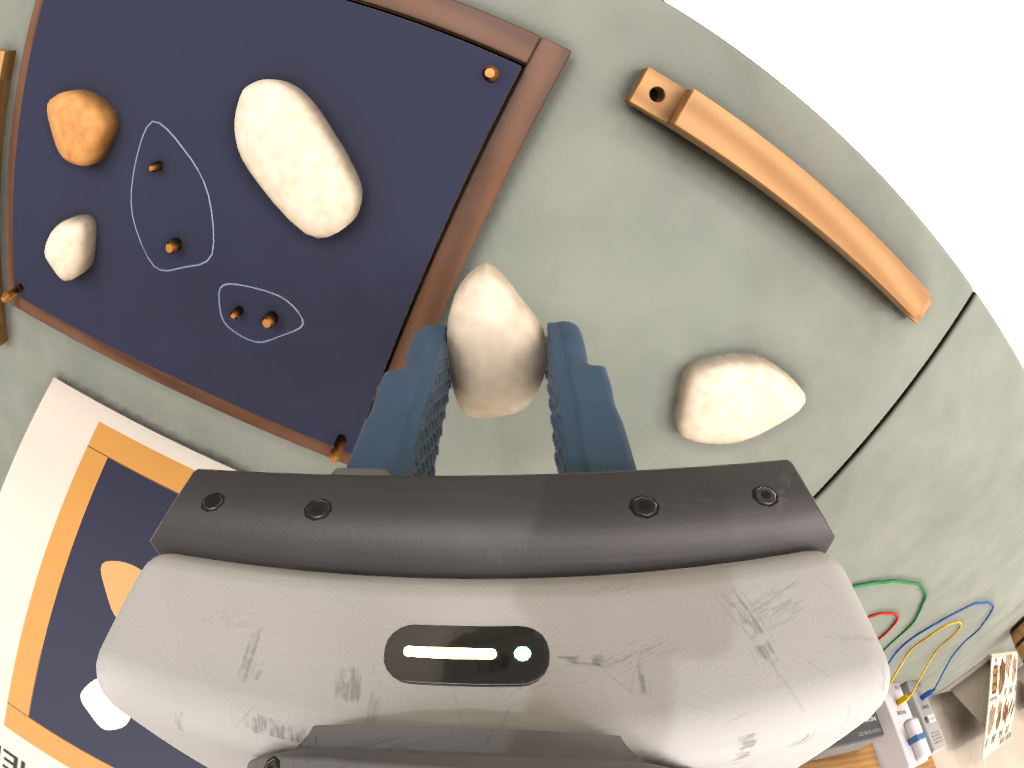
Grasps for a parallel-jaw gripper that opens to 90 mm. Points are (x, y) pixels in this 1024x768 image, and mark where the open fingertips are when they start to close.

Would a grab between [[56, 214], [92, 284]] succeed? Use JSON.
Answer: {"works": true}

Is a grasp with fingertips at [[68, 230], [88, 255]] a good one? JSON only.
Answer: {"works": false, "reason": "too_narrow"}

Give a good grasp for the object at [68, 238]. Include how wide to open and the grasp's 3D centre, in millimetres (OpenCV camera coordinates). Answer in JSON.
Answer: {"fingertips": [[56, 210], [102, 275]], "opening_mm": 52, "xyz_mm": [-245, -80, 193]}

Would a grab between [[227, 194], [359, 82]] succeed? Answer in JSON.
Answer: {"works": true}

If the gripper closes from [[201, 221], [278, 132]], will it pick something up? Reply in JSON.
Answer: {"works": false, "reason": "finger_hits_object"}

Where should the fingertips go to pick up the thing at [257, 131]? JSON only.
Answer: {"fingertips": [[251, 195], [352, 116]]}

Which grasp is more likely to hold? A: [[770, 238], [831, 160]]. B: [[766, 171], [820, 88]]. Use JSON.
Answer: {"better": "A", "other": "finger_hits_object"}

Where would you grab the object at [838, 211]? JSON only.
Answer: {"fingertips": [[783, 233], [823, 168]]}

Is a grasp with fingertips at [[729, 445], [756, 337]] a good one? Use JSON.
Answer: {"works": true}

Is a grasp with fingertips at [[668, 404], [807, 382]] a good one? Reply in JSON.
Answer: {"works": true}

